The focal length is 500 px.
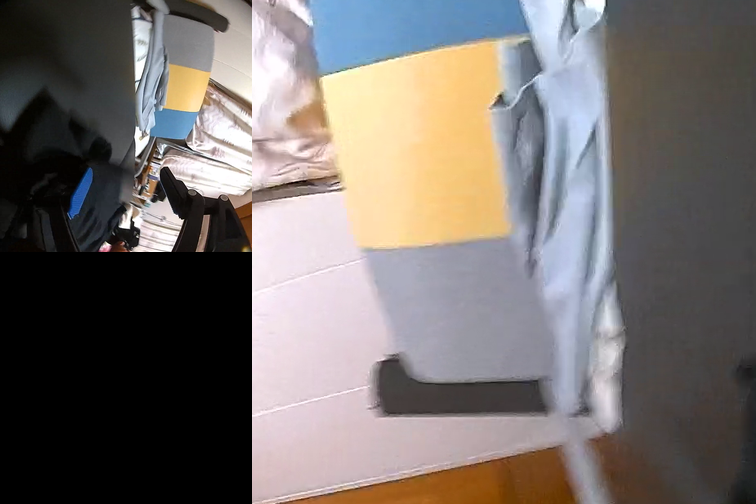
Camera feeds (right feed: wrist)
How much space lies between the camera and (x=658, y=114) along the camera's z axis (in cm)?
24.3

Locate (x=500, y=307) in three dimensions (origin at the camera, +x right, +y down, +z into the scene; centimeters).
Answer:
(-0.7, 12.2, 110.8)

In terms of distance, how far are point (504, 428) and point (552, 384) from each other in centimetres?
45.5

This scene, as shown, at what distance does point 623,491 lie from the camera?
1.590ft

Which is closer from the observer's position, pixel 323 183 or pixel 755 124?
pixel 755 124

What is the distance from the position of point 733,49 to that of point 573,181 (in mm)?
578

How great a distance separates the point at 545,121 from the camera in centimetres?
80.5

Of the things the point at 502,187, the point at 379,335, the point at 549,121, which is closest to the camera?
the point at 549,121

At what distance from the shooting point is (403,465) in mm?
1622

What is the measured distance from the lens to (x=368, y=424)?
1534mm

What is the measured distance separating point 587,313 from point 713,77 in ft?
2.278

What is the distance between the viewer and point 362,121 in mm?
963

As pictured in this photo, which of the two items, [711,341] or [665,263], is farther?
[665,263]

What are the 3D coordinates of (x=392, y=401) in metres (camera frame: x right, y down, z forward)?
(-0.329, 0.407, 1.378)

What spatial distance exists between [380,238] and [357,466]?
0.932 metres

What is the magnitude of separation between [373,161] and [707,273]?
88.7 cm

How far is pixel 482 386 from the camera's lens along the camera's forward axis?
1323mm

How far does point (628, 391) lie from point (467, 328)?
2.562ft

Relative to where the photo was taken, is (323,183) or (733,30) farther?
(323,183)

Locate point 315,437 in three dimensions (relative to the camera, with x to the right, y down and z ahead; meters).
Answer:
(-0.650, 0.565, 1.527)

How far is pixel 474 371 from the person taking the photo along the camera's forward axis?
1222 mm

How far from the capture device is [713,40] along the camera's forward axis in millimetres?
170

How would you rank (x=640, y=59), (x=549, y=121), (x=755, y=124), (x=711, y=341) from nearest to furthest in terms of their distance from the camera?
(x=755, y=124) < (x=711, y=341) < (x=640, y=59) < (x=549, y=121)
